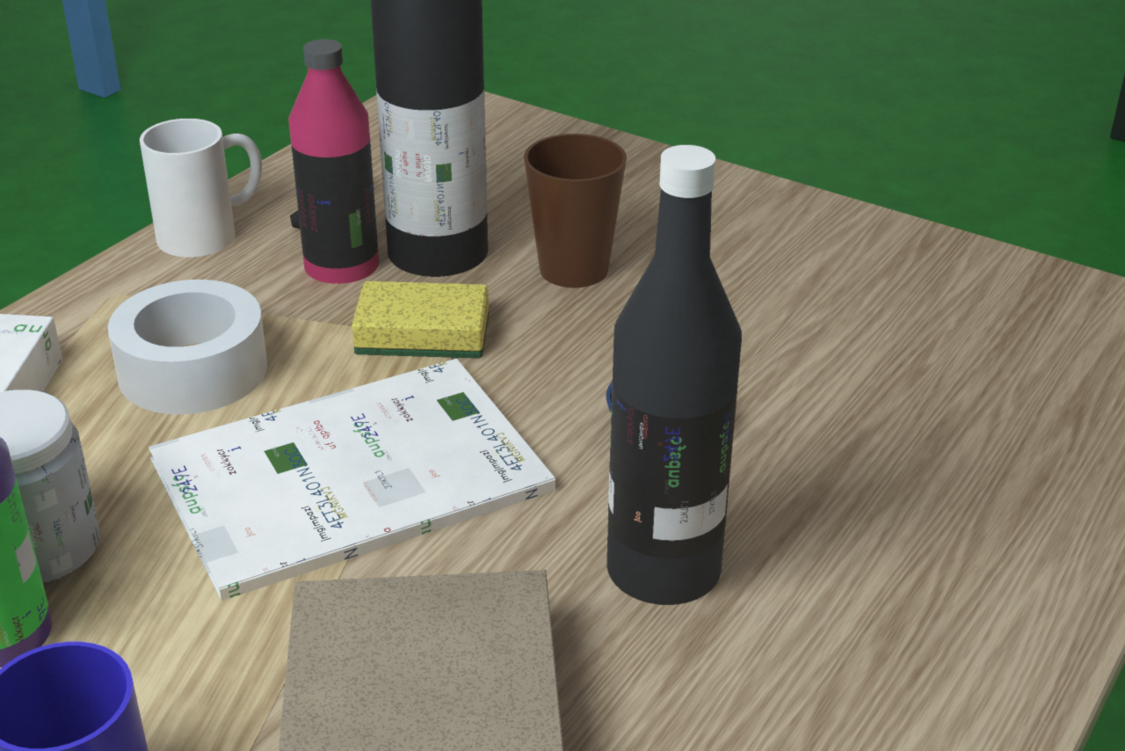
Prompt: what depth is the point at (173, 406) at
(in feet)
Response: 3.8

Prompt: Is the camera more than 2.3 feet away from the mug located at (193, 185)? Reply YES or NO.
Response: YES.

Prompt: the depth at the point at (1095, 244) (feet)?
Response: 8.4

Prompt: Work out how far the bottle located at (333, 171) is from the camera's viewpoint. (in feet)
Response: 4.1

Prompt: the depth at the point at (431, 445) (feet)?
Response: 3.6

Prompt: What is the distance between the mug located at (193, 185) and the bottle located at (333, 171), measured point to point (feet)?
Response: 0.5

